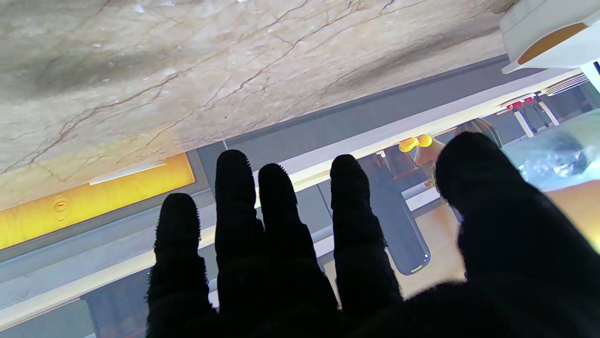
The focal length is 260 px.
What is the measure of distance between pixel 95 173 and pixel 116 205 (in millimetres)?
73

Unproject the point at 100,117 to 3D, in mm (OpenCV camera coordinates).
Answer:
(-202, -52, 258)

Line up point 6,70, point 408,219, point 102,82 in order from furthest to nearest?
point 408,219
point 102,82
point 6,70

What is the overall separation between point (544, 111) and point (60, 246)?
1.281m

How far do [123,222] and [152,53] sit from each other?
0.356m

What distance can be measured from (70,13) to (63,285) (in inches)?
17.56

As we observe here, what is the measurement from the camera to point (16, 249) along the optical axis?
396 millimetres

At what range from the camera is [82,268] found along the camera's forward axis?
0.411 m

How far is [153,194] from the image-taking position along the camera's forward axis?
0.465 meters

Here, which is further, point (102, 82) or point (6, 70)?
point (102, 82)

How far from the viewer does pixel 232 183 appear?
0.114m

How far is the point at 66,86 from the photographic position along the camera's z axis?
0.199 meters

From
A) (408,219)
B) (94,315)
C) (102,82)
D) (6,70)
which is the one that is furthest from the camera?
(408,219)

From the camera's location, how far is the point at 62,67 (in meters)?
0.179

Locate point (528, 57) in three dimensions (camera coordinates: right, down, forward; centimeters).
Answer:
(34.0, -16.5, 37.3)

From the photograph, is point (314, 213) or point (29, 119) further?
point (314, 213)

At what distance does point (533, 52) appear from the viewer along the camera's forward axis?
0.365 metres

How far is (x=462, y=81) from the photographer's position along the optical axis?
0.733 metres

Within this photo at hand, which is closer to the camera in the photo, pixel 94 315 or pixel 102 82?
pixel 102 82

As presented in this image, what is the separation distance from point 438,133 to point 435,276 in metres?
0.353

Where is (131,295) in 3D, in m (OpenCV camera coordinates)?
(-0.276, 0.208, 0.417)

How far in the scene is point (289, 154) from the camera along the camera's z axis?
0.544 m

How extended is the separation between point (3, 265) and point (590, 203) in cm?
138.5
